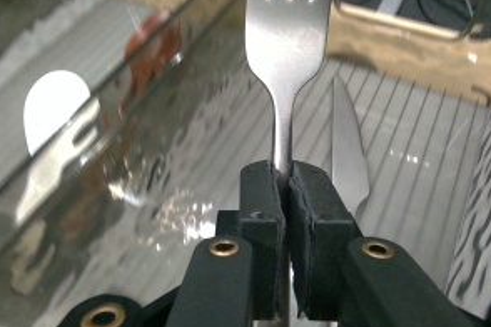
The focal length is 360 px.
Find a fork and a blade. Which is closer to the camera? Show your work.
Fork: pixel (286, 19), depth ≈ 8.5 cm
Blade: pixel (351, 172), depth ≈ 21.1 cm
Depths: 8.5 < 21.1
Answer: fork
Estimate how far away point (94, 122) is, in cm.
15.7
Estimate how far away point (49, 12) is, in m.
0.290
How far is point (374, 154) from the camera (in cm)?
21.8
